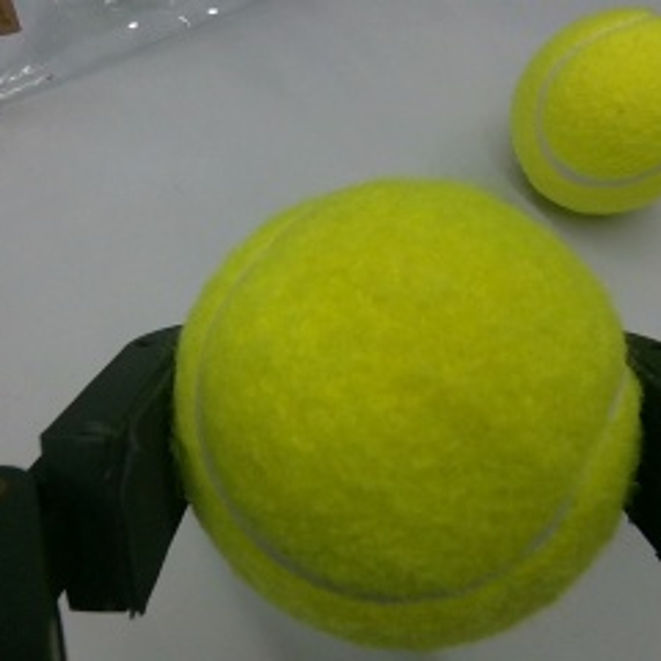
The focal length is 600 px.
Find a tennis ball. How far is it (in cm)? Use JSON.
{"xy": [406, 392], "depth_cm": 6.7}
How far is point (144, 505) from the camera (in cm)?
7.4
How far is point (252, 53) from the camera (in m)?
0.261
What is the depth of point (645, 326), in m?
0.203
